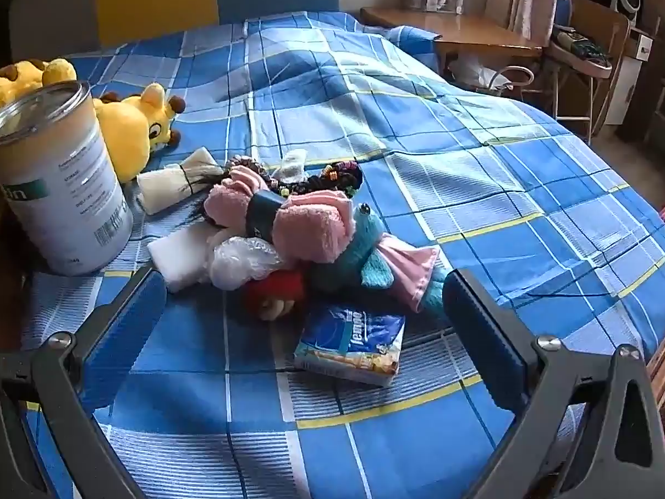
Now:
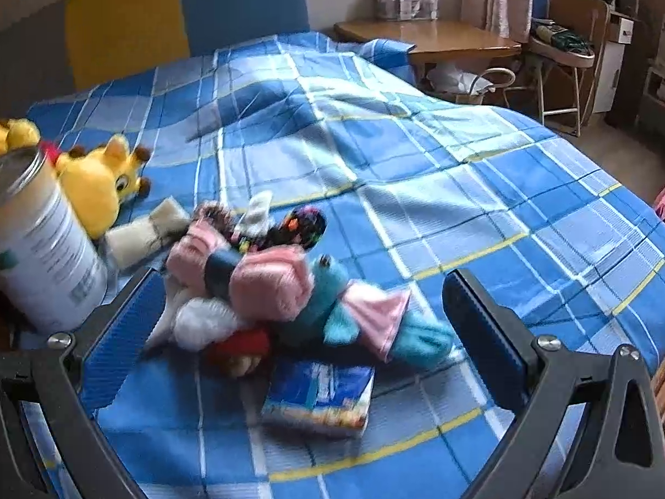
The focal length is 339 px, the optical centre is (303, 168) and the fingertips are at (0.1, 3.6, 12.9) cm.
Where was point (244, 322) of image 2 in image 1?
[285, 260]
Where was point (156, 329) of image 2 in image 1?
[185, 272]
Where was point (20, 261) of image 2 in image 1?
[50, 192]
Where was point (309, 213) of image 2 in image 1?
[348, 166]
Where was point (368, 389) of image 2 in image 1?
[400, 337]
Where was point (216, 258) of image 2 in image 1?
[260, 197]
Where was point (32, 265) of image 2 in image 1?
[63, 197]
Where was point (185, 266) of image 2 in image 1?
[226, 204]
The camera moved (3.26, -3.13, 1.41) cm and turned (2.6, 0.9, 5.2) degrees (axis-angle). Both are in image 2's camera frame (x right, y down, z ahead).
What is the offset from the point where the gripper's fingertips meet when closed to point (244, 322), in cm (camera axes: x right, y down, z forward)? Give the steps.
In image 1: (285, 260)
Lens distortion: too large to triangulate
Depth: about 22.8 cm
Right of the camera: about -4.3 cm
Down from the camera: about 11.2 cm
From the fingertips = (right, down, depth) - fingertips = (-4.3, 11.2, 22.8) - (0.1, 3.6, 12.9) = (-4.4, 7.6, 9.9) cm
If I closed now, would that point be between the fingertips? no
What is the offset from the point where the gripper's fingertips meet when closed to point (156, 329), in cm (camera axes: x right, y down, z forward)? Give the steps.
In image 1: (185, 272)
Lens distortion: too large to triangulate
Depth: about 25.9 cm
Right of the camera: about -13.2 cm
Down from the camera: about 14.4 cm
From the fingertips = (right, down, depth) - fingertips = (-13.2, 14.4, 25.9) - (0.1, 3.6, 12.9) = (-13.3, 10.8, 13.0) cm
If I closed now, would that point be between the fingertips? no
